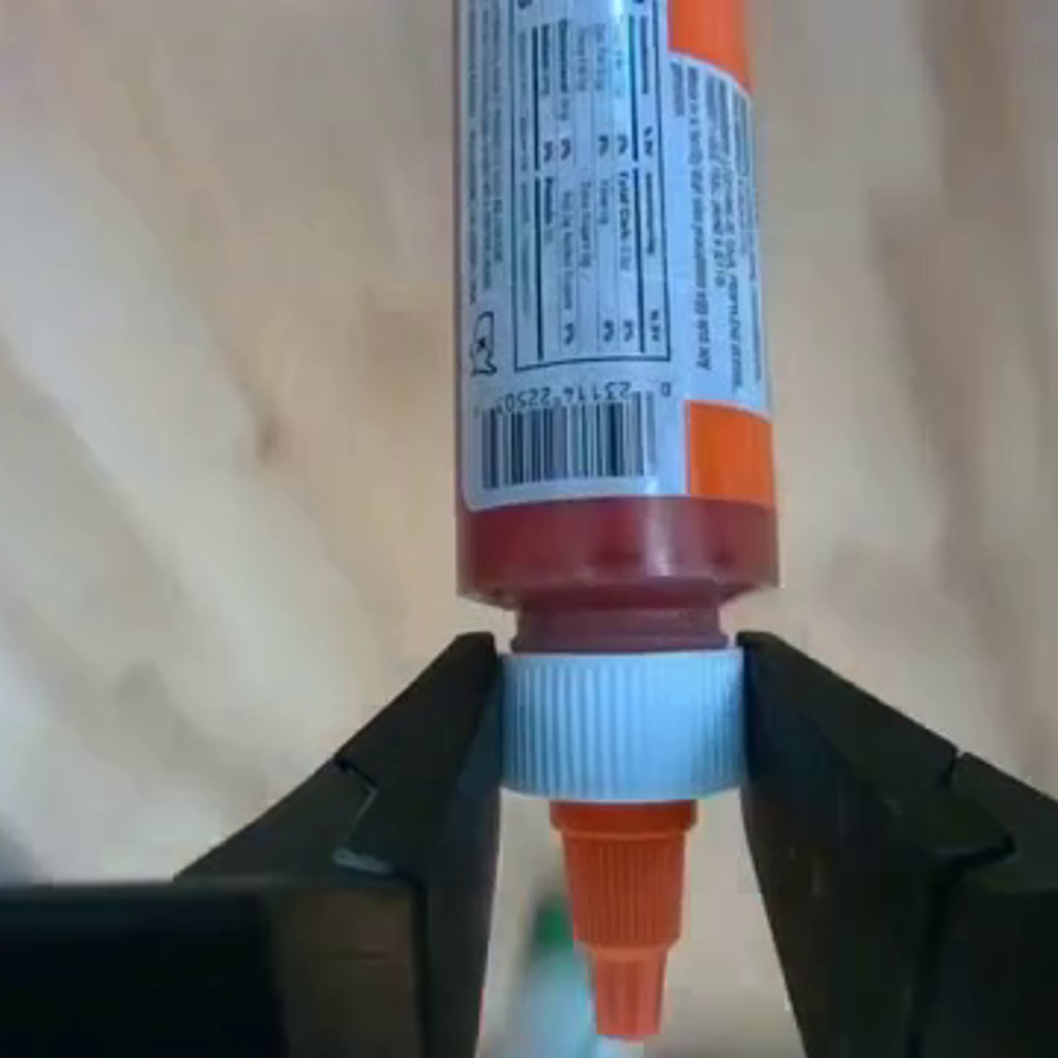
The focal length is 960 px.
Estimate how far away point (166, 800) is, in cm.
29.5
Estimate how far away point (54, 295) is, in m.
0.191
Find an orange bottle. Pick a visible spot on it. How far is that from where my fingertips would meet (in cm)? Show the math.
Where the fingertips would meet: pixel (636, 689), depth ≈ 10.9 cm
Orange bottle: pixel (609, 265), depth ≈ 9.2 cm
Ahead = object depth − fingertip depth = 9.2 − 10.9 = -1.7 cm
Right of the fingertips ≈ -0.4 cm
Down from the fingertips ≈ -4.3 cm
Total distance = √(ahead² + right² + down²) = √((-1.7)² + (-0.4)² + (-4.3)²) = 4.6 cm
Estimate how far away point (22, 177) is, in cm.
17.6
